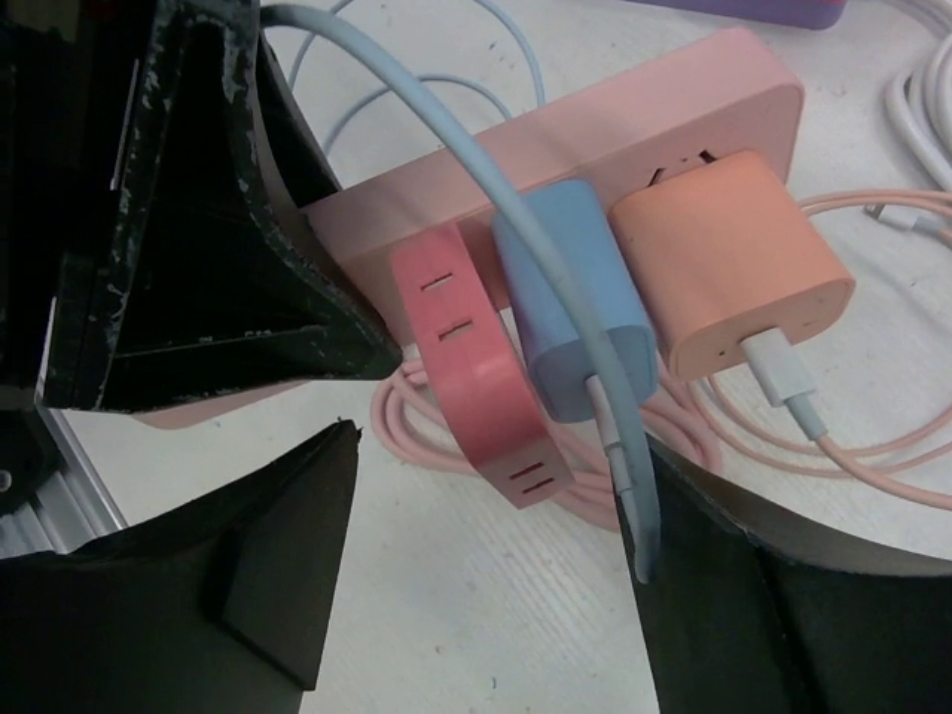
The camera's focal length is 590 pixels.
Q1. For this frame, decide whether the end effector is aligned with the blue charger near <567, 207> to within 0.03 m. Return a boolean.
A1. false

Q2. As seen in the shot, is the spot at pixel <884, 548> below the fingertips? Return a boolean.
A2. true

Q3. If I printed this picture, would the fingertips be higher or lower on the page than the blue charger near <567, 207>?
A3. lower

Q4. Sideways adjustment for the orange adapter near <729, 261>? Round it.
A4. right by 0.05 m

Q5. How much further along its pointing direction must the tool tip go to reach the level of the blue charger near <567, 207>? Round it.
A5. 0.03 m

